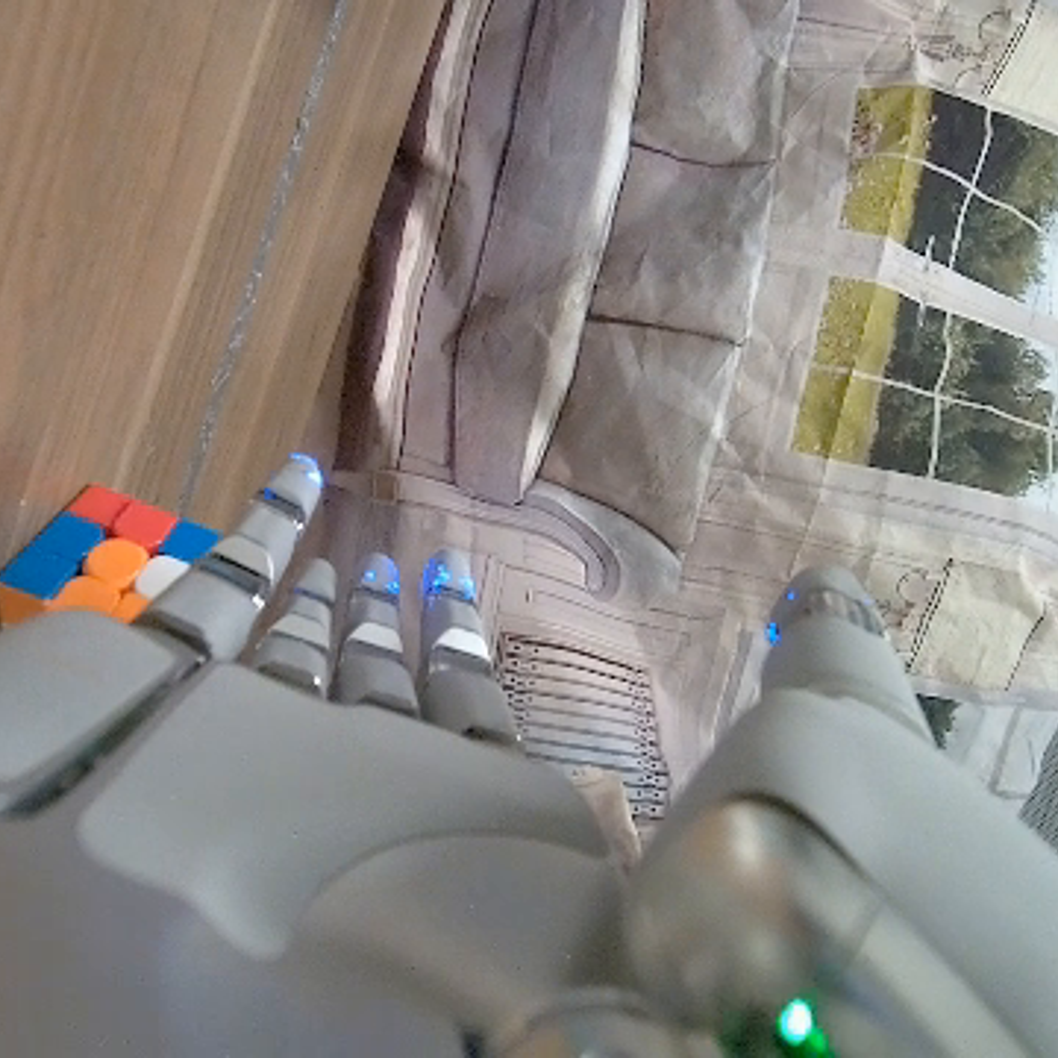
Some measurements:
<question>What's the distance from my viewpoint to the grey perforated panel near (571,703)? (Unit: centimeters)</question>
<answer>59</answer>
